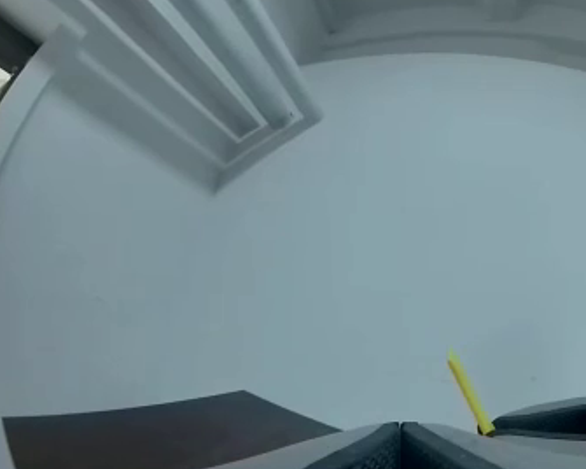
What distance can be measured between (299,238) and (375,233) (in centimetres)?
33.8

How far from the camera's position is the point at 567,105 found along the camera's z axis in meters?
0.773

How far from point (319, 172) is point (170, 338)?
116.0cm

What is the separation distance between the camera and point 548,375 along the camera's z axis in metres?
0.479

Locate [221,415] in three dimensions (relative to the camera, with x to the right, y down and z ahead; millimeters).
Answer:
(-269, 548, 760)

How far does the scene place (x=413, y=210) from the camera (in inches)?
37.76

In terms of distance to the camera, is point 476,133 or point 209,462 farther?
point 476,133

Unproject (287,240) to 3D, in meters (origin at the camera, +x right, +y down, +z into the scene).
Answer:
(-0.024, 0.026, 1.222)

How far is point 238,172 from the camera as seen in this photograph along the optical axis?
5.272 feet

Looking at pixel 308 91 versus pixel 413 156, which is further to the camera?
pixel 308 91

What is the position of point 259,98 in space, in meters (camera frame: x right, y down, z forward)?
(-0.204, -0.710, 1.451)

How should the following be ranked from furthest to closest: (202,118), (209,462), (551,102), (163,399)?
(202,118)
(163,399)
(551,102)
(209,462)

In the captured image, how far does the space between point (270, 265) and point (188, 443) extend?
0.778 metres

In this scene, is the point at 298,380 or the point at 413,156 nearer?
the point at 298,380

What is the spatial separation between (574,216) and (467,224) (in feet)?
1.402

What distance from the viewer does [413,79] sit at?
1.254 meters

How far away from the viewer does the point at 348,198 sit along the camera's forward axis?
1138mm

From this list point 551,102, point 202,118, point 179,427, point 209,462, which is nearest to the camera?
point 209,462

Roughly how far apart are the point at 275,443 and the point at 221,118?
5.420 ft

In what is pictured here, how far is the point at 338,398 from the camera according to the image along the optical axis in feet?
2.751

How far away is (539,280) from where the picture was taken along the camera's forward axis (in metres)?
0.610

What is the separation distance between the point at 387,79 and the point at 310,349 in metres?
1.406

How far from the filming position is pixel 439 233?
868mm
